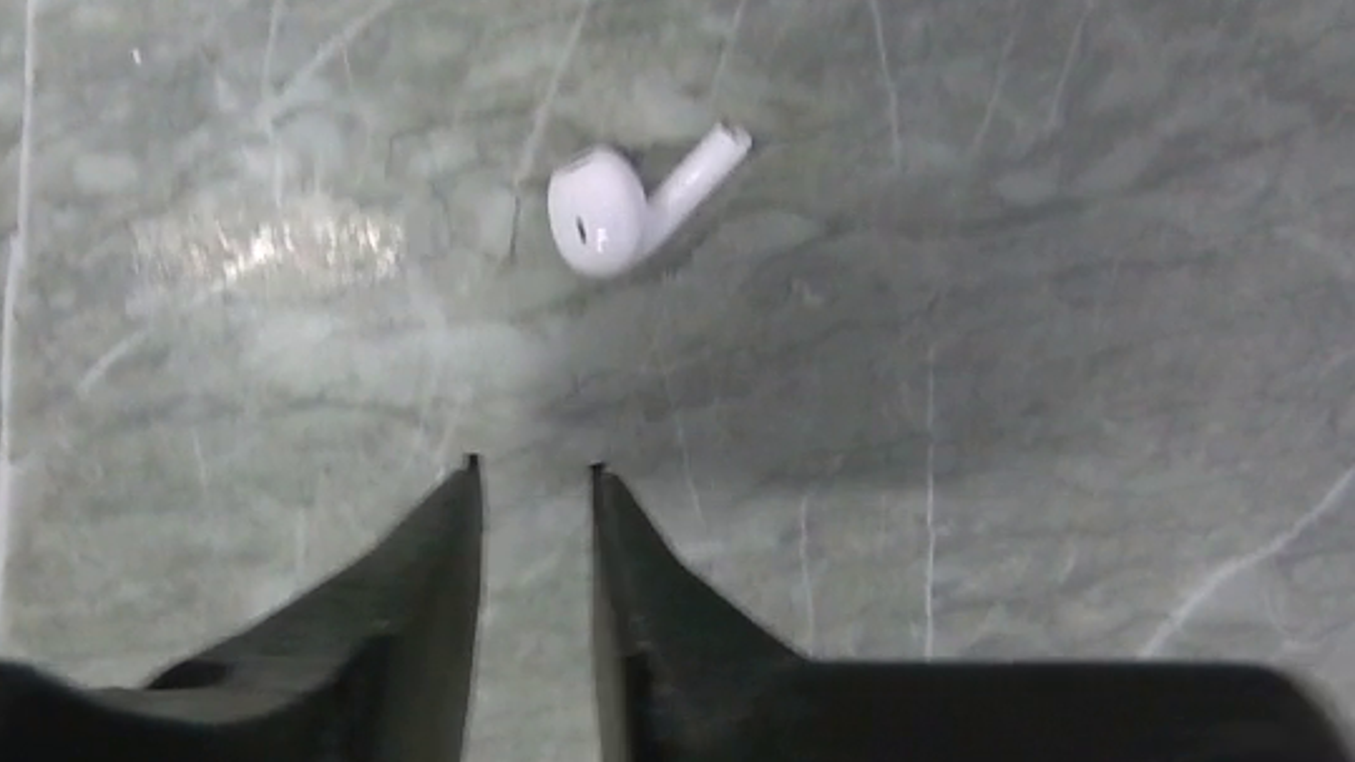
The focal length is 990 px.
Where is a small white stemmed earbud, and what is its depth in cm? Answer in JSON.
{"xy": [609, 225], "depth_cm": 14.9}
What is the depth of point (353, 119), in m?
0.149
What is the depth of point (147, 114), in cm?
14.9
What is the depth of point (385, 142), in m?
0.150
